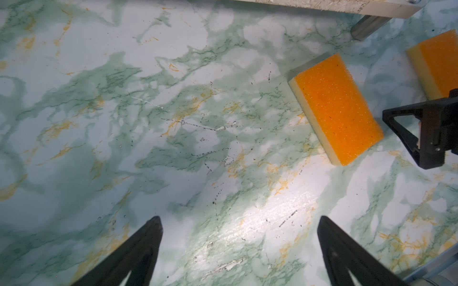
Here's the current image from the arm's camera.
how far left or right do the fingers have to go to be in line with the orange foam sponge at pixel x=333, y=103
right by 4.6 inches
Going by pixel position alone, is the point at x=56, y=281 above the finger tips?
no
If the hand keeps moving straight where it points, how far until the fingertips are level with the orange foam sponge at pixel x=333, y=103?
approx. 5.0 inches
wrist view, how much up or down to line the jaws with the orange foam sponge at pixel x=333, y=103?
up by 1.2 inches
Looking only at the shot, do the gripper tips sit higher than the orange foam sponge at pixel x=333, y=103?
no
